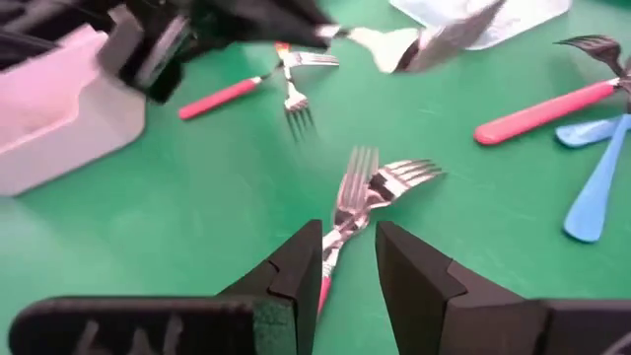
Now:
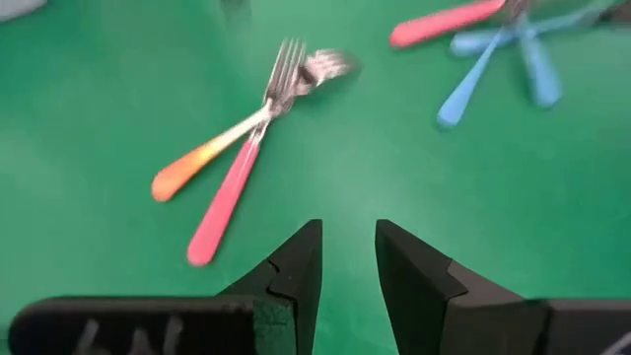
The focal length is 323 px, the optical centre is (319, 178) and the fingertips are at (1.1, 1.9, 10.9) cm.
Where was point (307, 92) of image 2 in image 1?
[385, 204]
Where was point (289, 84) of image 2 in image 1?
[362, 198]
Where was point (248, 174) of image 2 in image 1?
[324, 302]
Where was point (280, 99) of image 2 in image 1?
[352, 216]
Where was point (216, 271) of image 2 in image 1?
out of view
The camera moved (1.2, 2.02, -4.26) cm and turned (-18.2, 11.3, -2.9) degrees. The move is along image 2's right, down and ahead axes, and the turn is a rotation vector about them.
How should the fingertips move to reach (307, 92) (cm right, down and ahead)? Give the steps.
Same point in image 1: (385, 204)
Lens distortion: small
Corrected for the turn = (385, 204) rotated by (18.2, -11.3, 2.9) degrees = (322, 102)
Disparity in x = 322 - 307 = 15 px
Pixels from centre = 322 - 319 = 3 px
Depth = (focal length * move right - pixels from centre * move ahead) / disparity = (323 * 1.2 - 3 * (-4.26)) / 15 = (387.6 - (-12.78)) / 15 = 400.38 / 15 = 26.7 cm
Right of the camera = (x - centre x) * depth / focal length = (307 - 319) * 26.7 / 323 = -1.0 cm
Down from the camera = (y - centre y) * depth / focal length = (92 - 178) * 26.7 / 323 = -7.1 cm
Offset = (right, down, depth) - fingertips = (-1.0, -7.1, 26.7) - (1.1, 1.9, 10.9) = (-2.1, -9.0, 15.8) cm
Between the fingers? no
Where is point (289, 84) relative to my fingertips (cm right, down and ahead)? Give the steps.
Same point in image 1: (362, 198)
Lens distortion: small, but the parallax is too slight for a reliable depth
Depth ≈ 27.5 cm
Right of the camera = (x - centre x) * depth / focal length = (289 - 319) * 27.5 / 323 = -2.6 cm
Down from the camera = (y - centre y) * depth / focal length = (84 - 178) * 27.5 / 323 = -8.0 cm
Offset = (right, down, depth) - fingertips = (-2.6, -8.0, 27.5) - (1.1, 1.9, 10.9) = (-3.7, -9.9, 16.6) cm
Between the fingers? no
